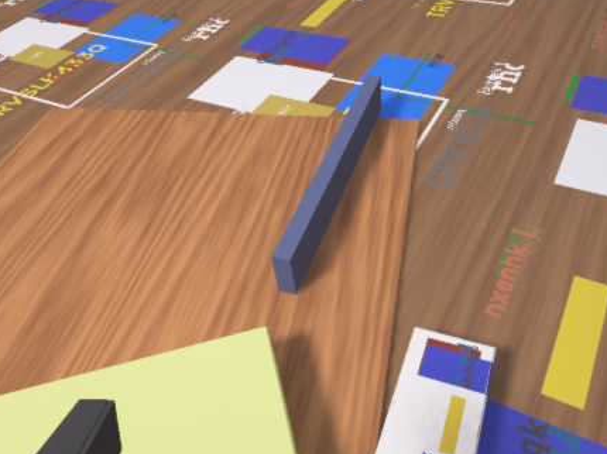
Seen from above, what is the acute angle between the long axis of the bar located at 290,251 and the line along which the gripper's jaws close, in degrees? 71 degrees
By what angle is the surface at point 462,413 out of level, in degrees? 0 degrees
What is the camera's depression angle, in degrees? 44 degrees
